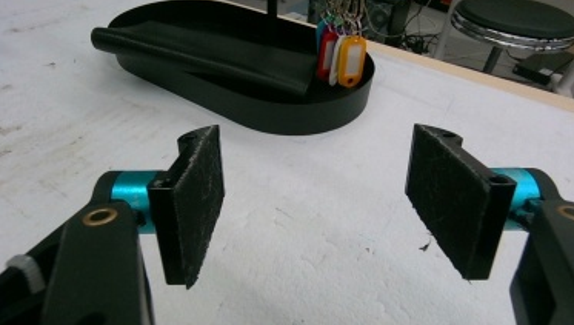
Query: Could you estimate how far the point at (211,36) is from the camera (meters)? Format: JSON
Result: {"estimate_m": 0.415}
Query: Distance of the point at (254,242) relative to the point at (311,140) (meters)? Format: JSON
Result: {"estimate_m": 0.105}
Query: If I drew a straight line from the point at (211,36) to the point at (73,207), how long would it be (meters)? Format: JSON
Result: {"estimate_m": 0.278}
Query: Depth-wise, which is further back, the point at (311,140) or the point at (322,227)? Format: JSON
Result: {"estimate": "point at (311,140)"}
Query: Estimate the distance between the camera and the point at (480,76). I need it in meters. Format: JSON
Result: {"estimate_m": 0.375}
